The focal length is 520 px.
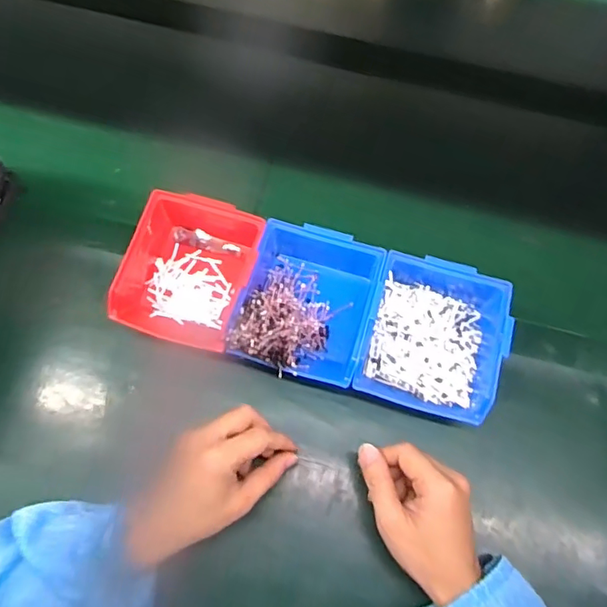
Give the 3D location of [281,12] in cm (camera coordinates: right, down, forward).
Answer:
(-4.8, -64.0, 114.2)

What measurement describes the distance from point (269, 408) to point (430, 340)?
173mm

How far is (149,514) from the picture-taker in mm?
421

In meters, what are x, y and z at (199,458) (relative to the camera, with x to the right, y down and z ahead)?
(-0.087, 0.130, 0.434)

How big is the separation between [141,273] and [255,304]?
14.8cm

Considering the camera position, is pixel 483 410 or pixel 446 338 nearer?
pixel 483 410

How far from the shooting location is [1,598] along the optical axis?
393 millimetres

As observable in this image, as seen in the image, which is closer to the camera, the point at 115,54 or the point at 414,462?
the point at 414,462

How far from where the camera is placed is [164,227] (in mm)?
562

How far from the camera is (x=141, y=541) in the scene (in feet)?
1.362

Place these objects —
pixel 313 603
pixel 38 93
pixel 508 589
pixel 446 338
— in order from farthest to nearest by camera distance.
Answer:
pixel 38 93 → pixel 446 338 → pixel 313 603 → pixel 508 589

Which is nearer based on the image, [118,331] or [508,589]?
[508,589]

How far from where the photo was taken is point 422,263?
0.499 metres

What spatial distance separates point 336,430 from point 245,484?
4.23 inches

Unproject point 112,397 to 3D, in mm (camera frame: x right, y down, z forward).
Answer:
(-187, 92, 510)

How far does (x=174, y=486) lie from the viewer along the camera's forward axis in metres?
0.428

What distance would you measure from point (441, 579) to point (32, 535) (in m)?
0.321

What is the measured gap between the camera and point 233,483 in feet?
1.443

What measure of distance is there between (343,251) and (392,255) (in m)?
0.051

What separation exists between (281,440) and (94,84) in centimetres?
122.4

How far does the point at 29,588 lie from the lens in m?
0.399

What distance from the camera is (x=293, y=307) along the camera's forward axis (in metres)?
0.499

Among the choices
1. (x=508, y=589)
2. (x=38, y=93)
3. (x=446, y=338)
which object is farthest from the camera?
(x=38, y=93)
